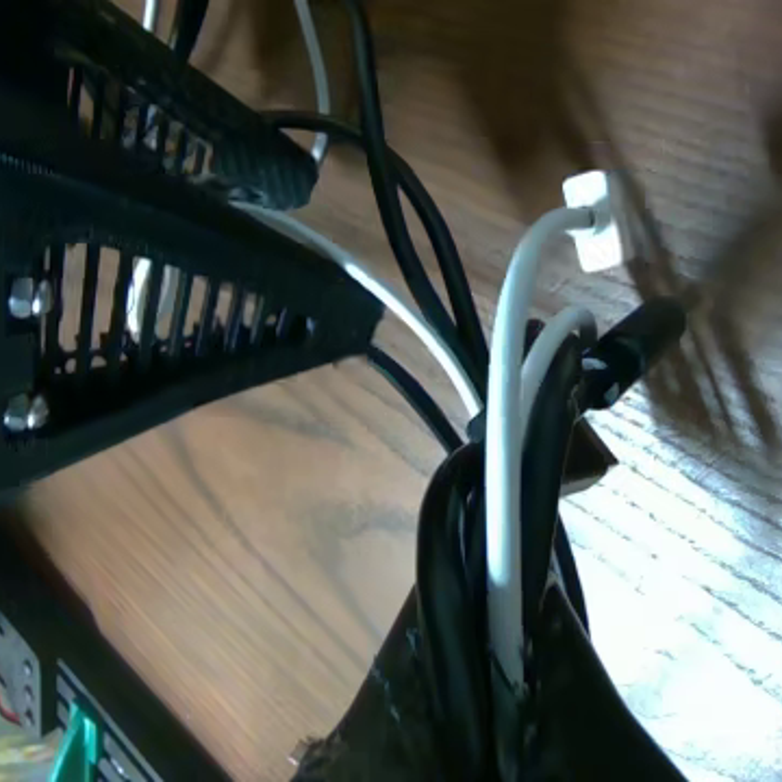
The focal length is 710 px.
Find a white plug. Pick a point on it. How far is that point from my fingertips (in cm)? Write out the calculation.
Where the fingertips would meet: at (463, 647), depth ≈ 9.5 cm
White plug: at (594, 185), depth ≈ 15.6 cm
Forward = object depth - fingertip depth = 15.6 - 9.5 = 6.1 cm
Right of the fingertips ≈ 2.9 cm
Down from the fingertips ≈ -8.0 cm
Straight-line distance = √(forward² + right² + down²) = √(6.1² + 2.9² + (-8.0)²) = 10.5 cm
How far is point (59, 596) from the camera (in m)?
0.392
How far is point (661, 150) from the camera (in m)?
0.149
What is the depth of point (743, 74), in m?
0.136
